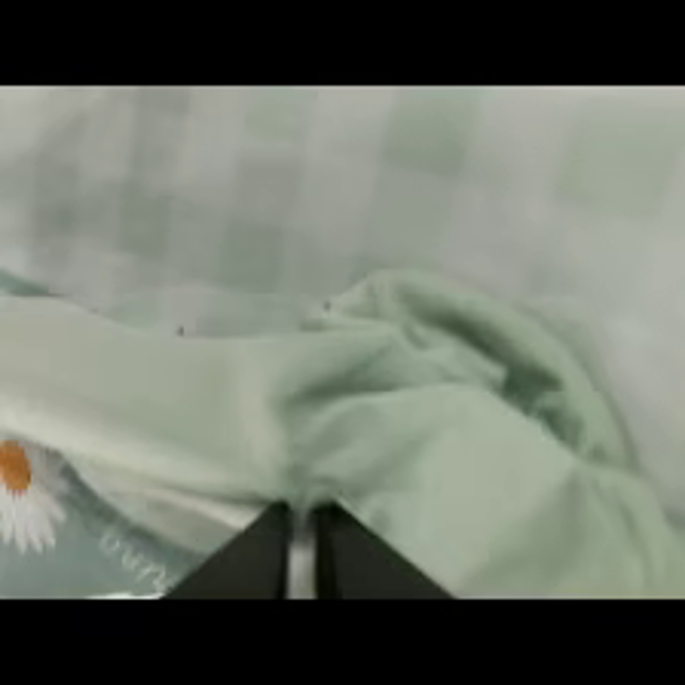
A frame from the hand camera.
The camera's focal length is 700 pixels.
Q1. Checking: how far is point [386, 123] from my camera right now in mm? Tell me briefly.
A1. 311 mm from the camera.

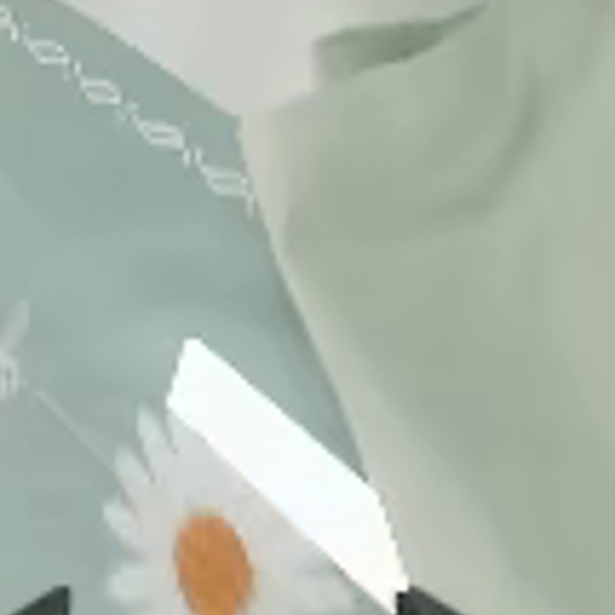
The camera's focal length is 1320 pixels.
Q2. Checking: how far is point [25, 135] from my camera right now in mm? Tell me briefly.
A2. 468 mm from the camera.

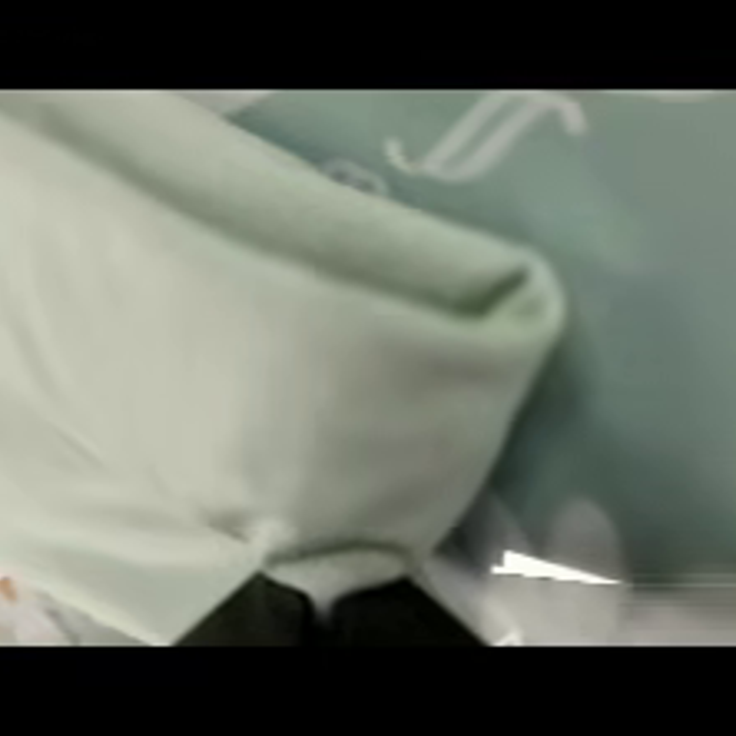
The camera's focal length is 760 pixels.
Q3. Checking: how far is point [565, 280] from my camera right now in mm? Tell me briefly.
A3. 121 mm from the camera.

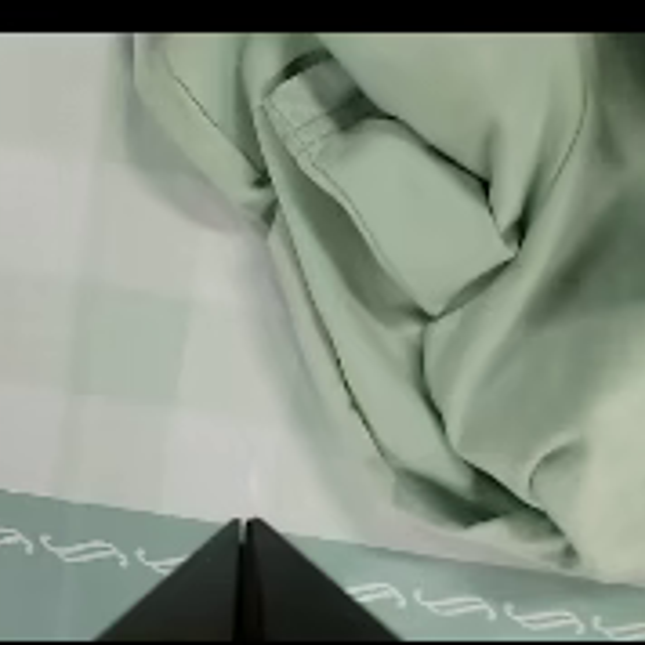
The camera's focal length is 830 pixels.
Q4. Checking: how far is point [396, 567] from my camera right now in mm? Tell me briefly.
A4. 327 mm from the camera.

